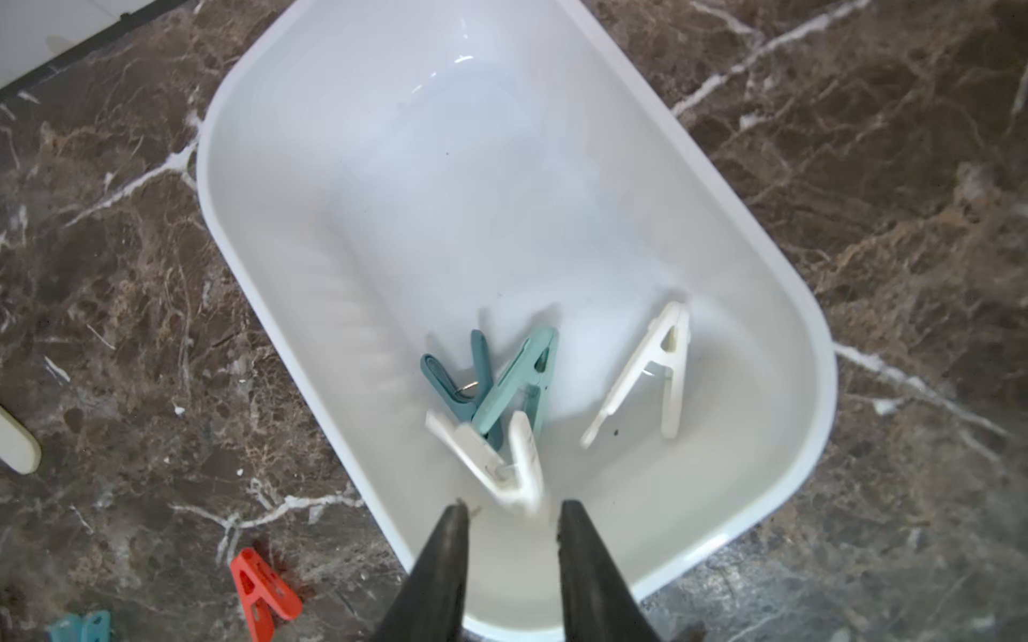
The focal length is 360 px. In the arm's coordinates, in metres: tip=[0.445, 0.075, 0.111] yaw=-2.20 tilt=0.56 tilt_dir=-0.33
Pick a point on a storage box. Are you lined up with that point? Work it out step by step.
Storage box: pixel (232, 235)
Going straight down, the gripper lands at: (546, 436)
Gap right in the image: about -0.125 m
Gap up in the image: about 0.087 m
Image right, in the arm's axes = (cos(yaw), sin(yaw)) = (cos(-2.20), sin(-2.20)) = (-0.589, -0.808)
Image up, in the arm's axes = (-sin(yaw), cos(yaw)) = (0.808, -0.589)
Move = gap right * image right + gap up * image up = -0.125 * (-0.589, -0.808) + 0.087 * (0.808, -0.589) = (0.144, 0.050) m
Target = tip + move = (0.445, 0.075) + (0.144, 0.050) = (0.589, 0.125) m
Distance to move = sqrt(0.144^2 + 0.050^2) = 0.152 m
Lined up (within 0.02 m)? 0.152 >= 0.02, so no
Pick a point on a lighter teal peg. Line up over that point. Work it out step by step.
Lighter teal peg: pixel (520, 382)
Going straight down, the gripper lands at: (546, 436)
Gap right in the image: about -0.012 m
Gap up in the image: about 0.027 m
Image right, in the arm's axes = (cos(yaw), sin(yaw)) = (cos(-2.20), sin(-2.20)) = (-0.589, -0.808)
Image up, in the arm's axes = (-sin(yaw), cos(yaw)) = (0.808, -0.589)
Move = gap right * image right + gap up * image up = -0.012 * (-0.589, -0.808) + 0.027 * (0.808, -0.589) = (0.029, -0.006) m
Target = tip + move = (0.445, 0.075) + (0.029, -0.006) = (0.474, 0.069) m
Distance to move = sqrt(0.029^2 + (-0.006)^2) = 0.030 m
Lined up to begin with (within 0.02 m)? 0.030 >= 0.02, so no
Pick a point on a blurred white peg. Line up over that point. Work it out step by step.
Blurred white peg: pixel (497, 465)
Going straight down, the gripper lands at: (546, 436)
Gap right in the image: about -0.022 m
Gap up in the image: about -0.009 m
Image right, in the arm's axes = (cos(yaw), sin(yaw)) = (cos(-2.20), sin(-2.20)) = (-0.589, -0.808)
Image up, in the arm's axes = (-sin(yaw), cos(yaw)) = (0.808, -0.589)
Move = gap right * image right + gap up * image up = -0.022 * (-0.589, -0.808) + (-0.009) * (0.808, -0.589) = (0.006, 0.023) m
Target = tip + move = (0.445, 0.075) + (0.006, 0.023) = (0.451, 0.098) m
Distance to move = sqrt(0.006^2 + 0.023^2) = 0.024 m
Lined up to begin with (within 0.02 m)? 0.024 >= 0.02, so no
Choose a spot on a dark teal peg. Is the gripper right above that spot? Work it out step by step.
Dark teal peg: pixel (450, 382)
Going straight down, the gripper lands at: (546, 436)
Gap right in the image: about -0.049 m
Gap up in the image: about 0.026 m
Image right, in the arm's axes = (cos(yaw), sin(yaw)) = (cos(-2.20), sin(-2.20)) = (-0.589, -0.808)
Image up, in the arm's axes = (-sin(yaw), cos(yaw)) = (0.808, -0.589)
Move = gap right * image right + gap up * image up = -0.049 * (-0.589, -0.808) + 0.026 * (0.808, -0.589) = (0.050, 0.024) m
Target = tip + move = (0.445, 0.075) + (0.050, 0.024) = (0.495, 0.099) m
Distance to move = sqrt(0.050^2 + 0.024^2) = 0.055 m
Lined up (within 0.02 m)? 0.055 >= 0.02, so no
